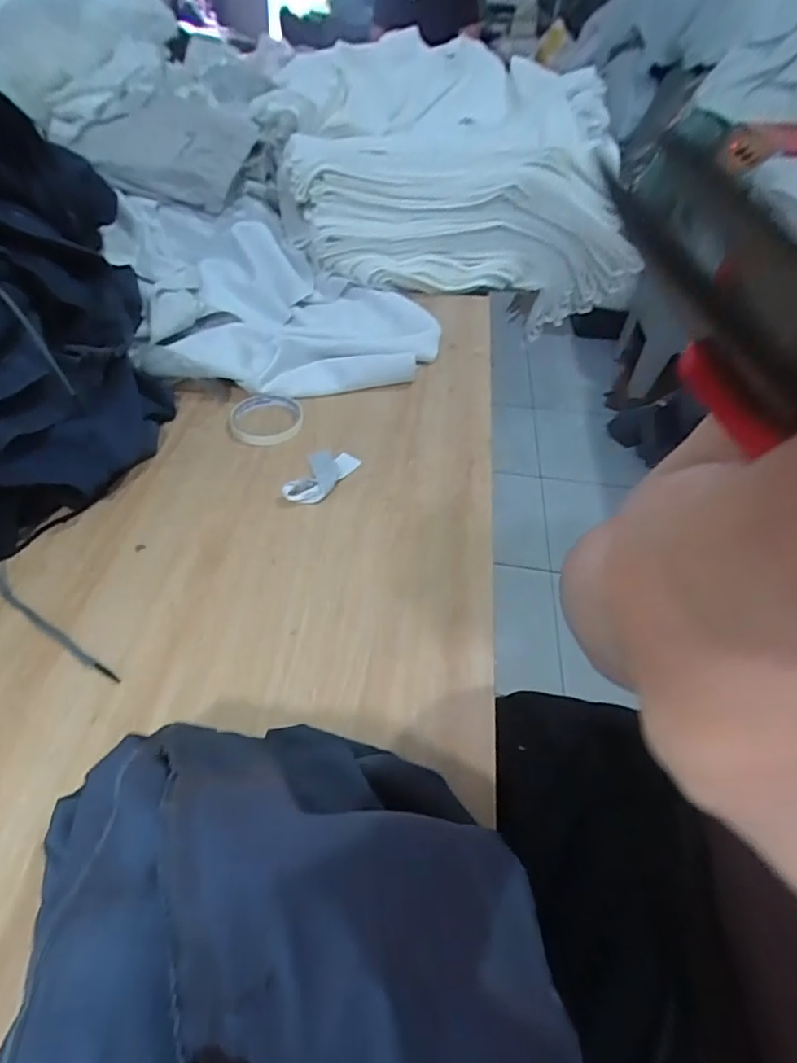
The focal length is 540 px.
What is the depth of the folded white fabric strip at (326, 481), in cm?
58.1
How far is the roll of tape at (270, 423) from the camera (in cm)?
65.1
